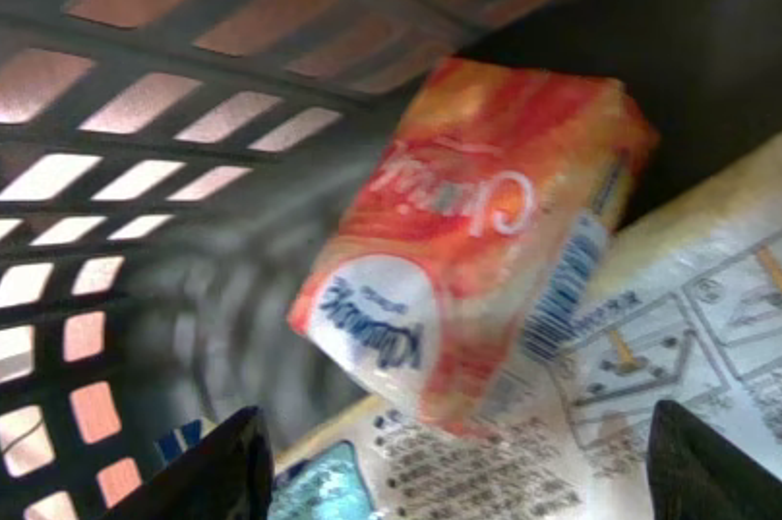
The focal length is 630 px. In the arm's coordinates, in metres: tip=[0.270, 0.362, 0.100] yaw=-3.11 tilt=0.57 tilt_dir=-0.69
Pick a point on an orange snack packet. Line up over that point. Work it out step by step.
Orange snack packet: pixel (455, 263)
Where the gripper would land: (513, 387)
Error right in the picture ≈ -0.012 m
Error up in the picture ≈ 0.022 m
Picture right, in the arm's axes = (cos(yaw), sin(yaw)) = (cos(-3.11), sin(-3.11)) = (-1.000, -0.032)
Picture up, in the arm's axes = (-sin(yaw), cos(yaw)) = (0.032, -1.000)
Move = error right × picture right + error up × picture up = -0.012 × (-1.000, -0.032) + 0.022 × (0.032, -1.000) = (0.013, -0.022) m
New position = tip + move = (0.270, 0.362) + (0.013, -0.022) = (0.283, 0.340) m
Length of the move = √(0.013² + (-0.022)²) = 0.026 m
Already lined up (within 0.02 m)? 0.026 ≥ 0.02, so no
